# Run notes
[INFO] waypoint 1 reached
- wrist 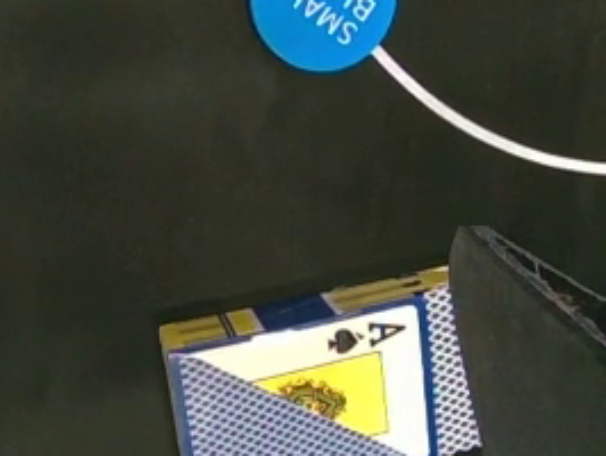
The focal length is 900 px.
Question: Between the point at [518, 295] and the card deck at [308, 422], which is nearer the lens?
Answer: the point at [518, 295]

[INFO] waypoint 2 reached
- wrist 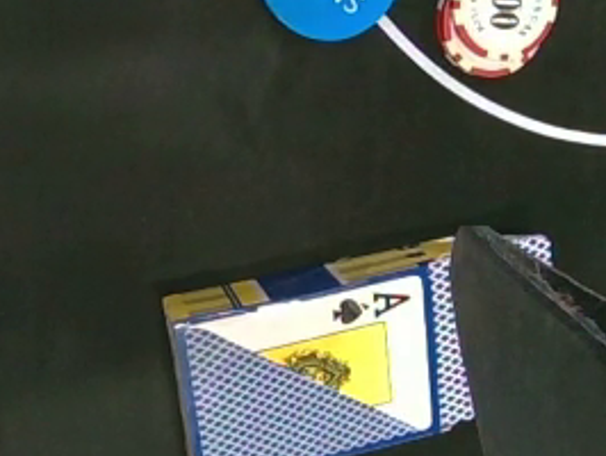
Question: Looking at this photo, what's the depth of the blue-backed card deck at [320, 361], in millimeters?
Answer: 310 millimetres

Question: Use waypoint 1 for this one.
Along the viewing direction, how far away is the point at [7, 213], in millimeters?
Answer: 286 millimetres

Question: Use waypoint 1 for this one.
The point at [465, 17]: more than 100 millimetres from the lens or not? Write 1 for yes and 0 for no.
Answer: 1

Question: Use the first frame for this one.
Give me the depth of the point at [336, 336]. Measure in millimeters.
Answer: 308 millimetres

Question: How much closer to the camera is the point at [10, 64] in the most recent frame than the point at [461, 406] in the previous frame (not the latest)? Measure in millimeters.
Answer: 61 millimetres

